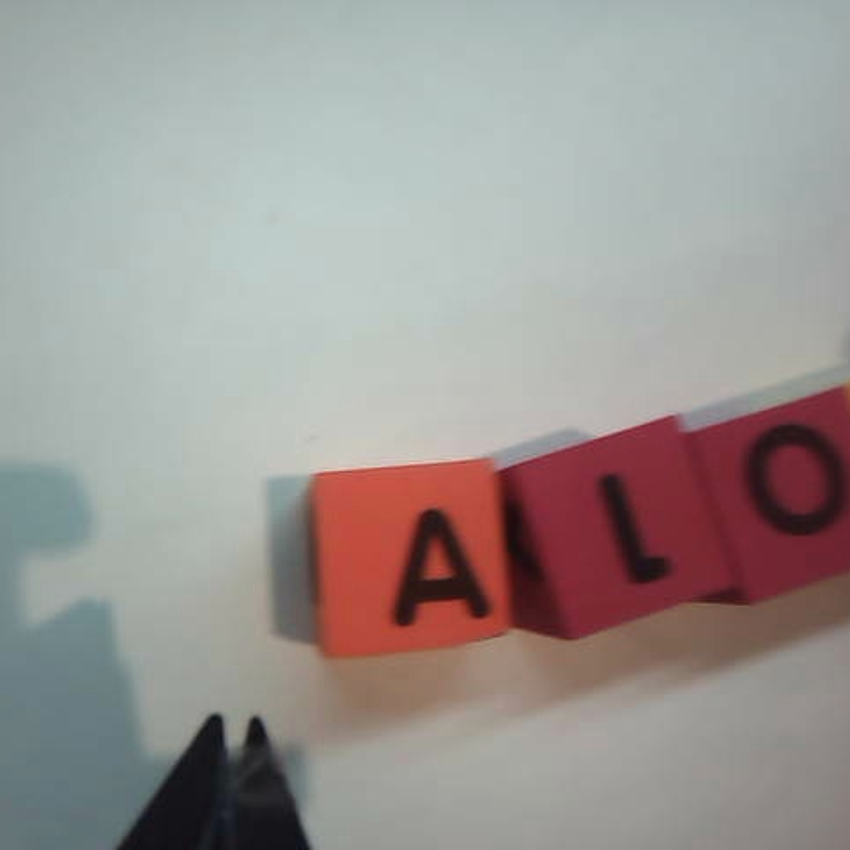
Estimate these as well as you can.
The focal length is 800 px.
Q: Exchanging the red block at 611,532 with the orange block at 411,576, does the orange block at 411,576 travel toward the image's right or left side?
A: right
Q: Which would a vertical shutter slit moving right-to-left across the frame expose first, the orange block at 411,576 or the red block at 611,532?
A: the red block
